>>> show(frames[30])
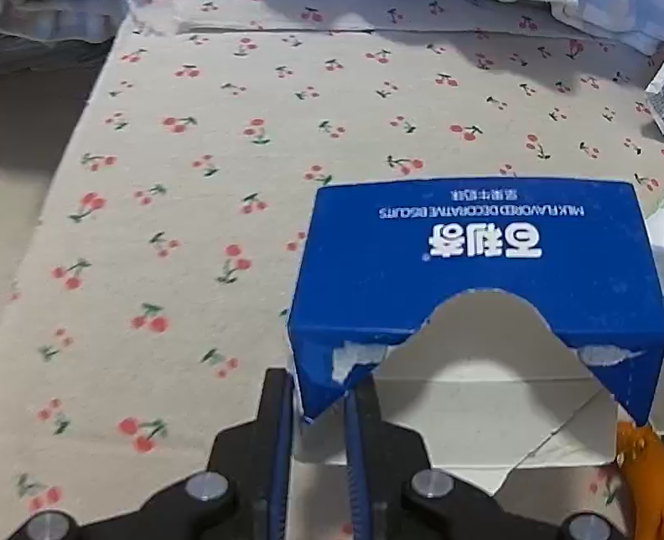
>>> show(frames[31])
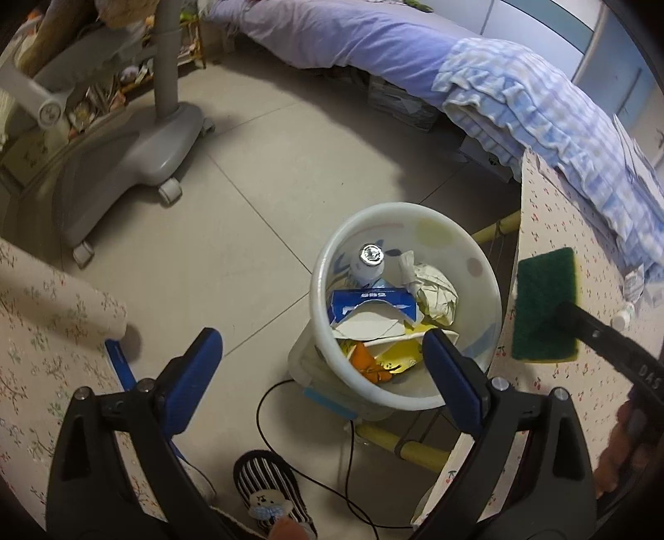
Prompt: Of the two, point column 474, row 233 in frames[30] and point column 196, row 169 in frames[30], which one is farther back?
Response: point column 196, row 169 in frames[30]

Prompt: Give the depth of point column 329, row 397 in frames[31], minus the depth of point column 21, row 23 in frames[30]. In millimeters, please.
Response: -77 mm

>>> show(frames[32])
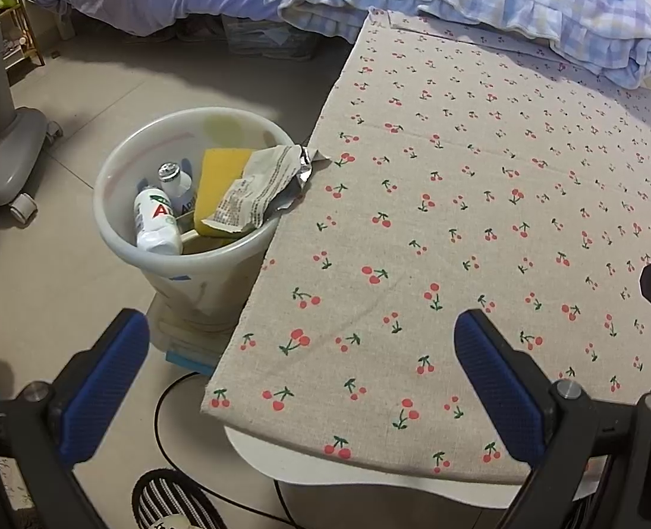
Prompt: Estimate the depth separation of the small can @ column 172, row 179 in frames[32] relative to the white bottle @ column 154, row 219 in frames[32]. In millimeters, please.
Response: 55 mm

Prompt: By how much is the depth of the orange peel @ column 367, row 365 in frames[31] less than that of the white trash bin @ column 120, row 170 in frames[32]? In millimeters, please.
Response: 78 mm

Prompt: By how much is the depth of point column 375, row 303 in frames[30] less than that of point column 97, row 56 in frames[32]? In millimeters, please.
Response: 917 mm

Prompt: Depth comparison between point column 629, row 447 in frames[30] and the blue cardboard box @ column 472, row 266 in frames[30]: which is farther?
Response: point column 629, row 447 in frames[30]

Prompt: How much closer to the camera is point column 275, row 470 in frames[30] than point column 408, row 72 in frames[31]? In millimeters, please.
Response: 409 mm

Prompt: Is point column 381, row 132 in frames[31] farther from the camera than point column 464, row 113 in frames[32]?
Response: yep

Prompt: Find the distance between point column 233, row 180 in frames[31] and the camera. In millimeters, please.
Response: 625 mm

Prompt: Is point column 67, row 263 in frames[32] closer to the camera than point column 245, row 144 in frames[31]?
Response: yep

